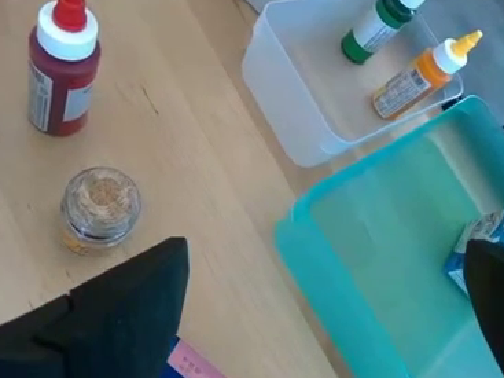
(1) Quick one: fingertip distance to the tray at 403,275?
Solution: 11.9 inches.
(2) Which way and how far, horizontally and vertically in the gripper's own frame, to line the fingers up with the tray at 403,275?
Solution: Right: 3.5 inches; down: 6.2 inches.
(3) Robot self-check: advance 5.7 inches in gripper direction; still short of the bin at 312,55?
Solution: Yes.
